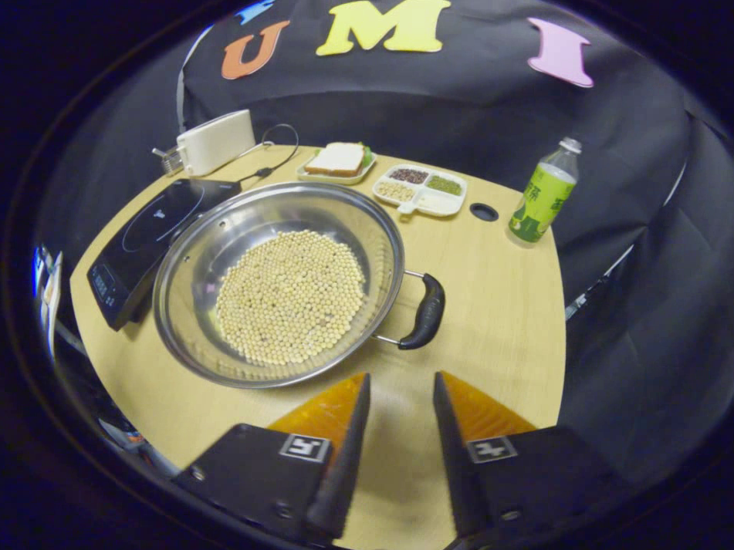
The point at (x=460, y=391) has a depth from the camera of 11.0 cm.
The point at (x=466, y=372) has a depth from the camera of 22.4 cm.
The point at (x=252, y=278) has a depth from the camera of 28.4 cm.
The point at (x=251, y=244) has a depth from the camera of 31.0 cm.
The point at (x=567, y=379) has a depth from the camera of 58.5 cm.
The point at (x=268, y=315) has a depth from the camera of 25.5 cm.
